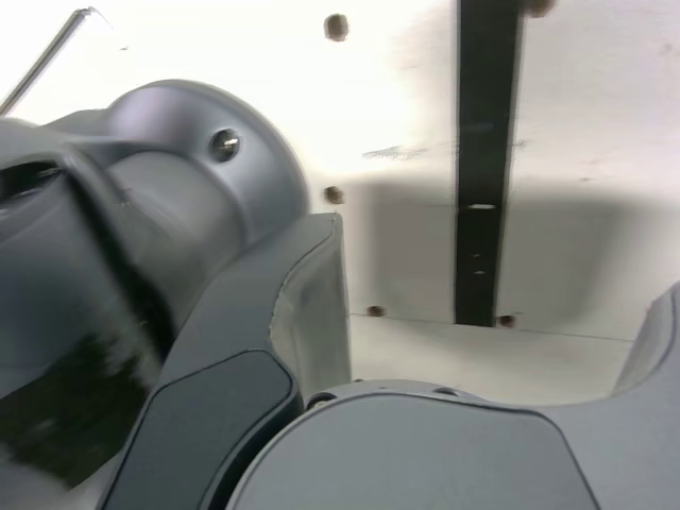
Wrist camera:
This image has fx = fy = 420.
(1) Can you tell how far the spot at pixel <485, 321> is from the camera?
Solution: about 205 millimetres
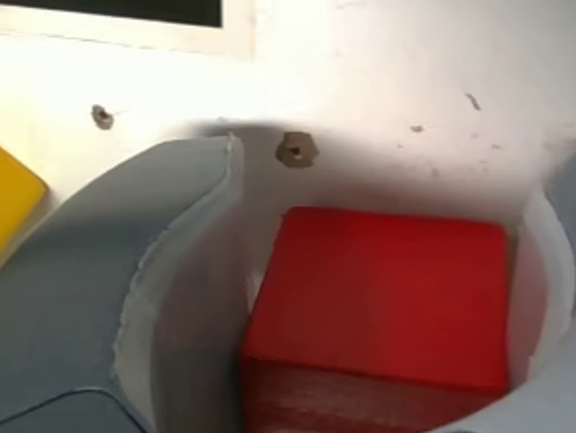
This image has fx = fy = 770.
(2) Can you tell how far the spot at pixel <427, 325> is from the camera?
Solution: about 119 millimetres
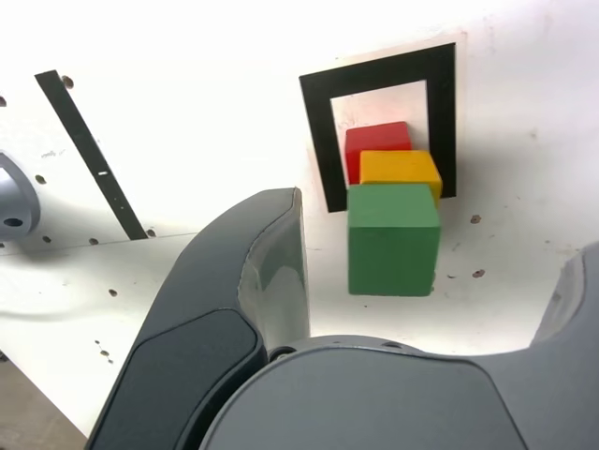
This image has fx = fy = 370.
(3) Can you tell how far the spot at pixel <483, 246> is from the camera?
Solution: about 293 millimetres
